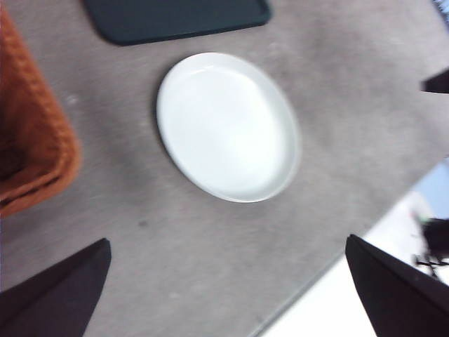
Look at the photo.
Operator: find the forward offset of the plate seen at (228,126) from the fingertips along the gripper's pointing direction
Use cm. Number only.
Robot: 27.8
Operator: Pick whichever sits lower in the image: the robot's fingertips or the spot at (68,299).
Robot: The spot at (68,299)
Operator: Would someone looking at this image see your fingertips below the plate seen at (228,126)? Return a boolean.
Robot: True
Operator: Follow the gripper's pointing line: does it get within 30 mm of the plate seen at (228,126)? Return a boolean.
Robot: True
